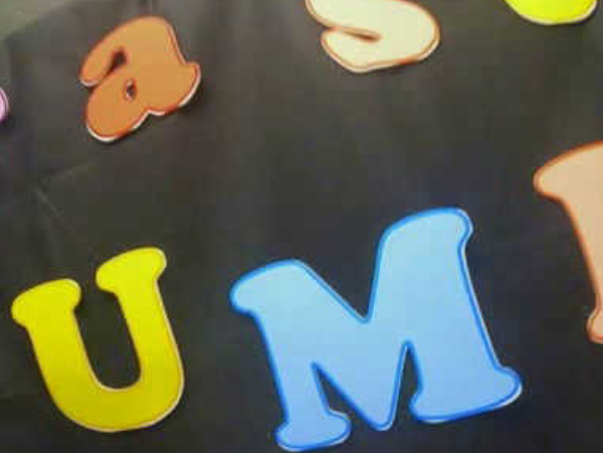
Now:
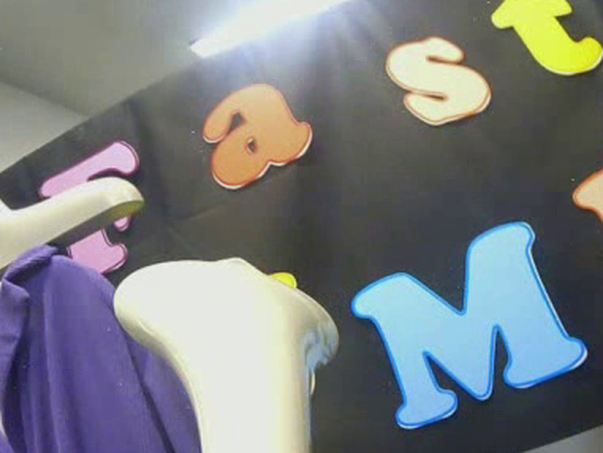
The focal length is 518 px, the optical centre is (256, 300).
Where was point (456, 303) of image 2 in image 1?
[359, 306]
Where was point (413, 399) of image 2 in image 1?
[297, 418]
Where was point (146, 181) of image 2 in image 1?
[14, 130]
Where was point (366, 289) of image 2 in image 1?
[249, 276]
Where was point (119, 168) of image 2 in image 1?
out of view
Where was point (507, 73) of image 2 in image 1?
[465, 15]
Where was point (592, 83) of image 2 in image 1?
[577, 39]
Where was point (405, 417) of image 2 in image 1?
[287, 437]
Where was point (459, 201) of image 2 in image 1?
[380, 176]
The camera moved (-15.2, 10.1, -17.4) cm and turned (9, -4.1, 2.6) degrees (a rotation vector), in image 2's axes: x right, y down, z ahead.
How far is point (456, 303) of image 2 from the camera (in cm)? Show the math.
Same point in image 1: (359, 306)
Lens distortion: too large to triangulate
Estimated depth ≈ 82.3 cm
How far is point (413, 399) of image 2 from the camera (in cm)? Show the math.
Same point in image 1: (297, 418)
Lens distortion: too large to triangulate
Estimated depth ≈ 84.2 cm
